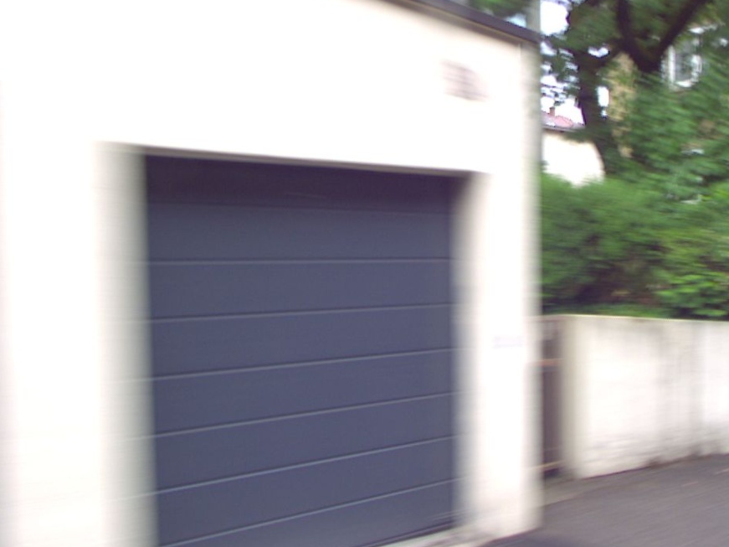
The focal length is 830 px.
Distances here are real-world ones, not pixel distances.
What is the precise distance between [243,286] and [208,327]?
0.30 meters

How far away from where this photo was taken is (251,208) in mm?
4511

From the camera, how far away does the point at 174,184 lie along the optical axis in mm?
4258

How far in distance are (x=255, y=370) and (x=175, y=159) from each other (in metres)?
1.15

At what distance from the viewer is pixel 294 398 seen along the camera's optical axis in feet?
15.3

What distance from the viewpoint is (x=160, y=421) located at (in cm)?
420

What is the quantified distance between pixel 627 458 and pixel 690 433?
1.06 metres

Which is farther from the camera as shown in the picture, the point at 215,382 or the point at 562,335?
the point at 562,335

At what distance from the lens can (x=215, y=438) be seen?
4.39 m

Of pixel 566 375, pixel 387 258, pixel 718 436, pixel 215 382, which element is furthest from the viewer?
pixel 718 436

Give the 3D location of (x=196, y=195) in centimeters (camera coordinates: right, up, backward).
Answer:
(-86, 38, -435)

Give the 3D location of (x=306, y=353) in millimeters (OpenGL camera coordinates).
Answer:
(-324, -444, -4724)

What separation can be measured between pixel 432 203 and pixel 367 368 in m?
1.09

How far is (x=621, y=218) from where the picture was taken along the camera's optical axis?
29.3ft

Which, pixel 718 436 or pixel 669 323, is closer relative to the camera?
pixel 669 323

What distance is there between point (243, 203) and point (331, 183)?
0.56 m

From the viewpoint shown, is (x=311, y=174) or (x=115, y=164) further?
(x=311, y=174)

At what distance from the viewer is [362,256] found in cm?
497

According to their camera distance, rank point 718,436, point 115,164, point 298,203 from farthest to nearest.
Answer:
point 718,436
point 298,203
point 115,164

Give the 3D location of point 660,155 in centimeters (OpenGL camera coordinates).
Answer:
(354, 135, -987)

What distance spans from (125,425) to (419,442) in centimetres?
191

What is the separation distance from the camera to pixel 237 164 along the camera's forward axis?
4505 millimetres

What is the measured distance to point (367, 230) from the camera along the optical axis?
497 cm
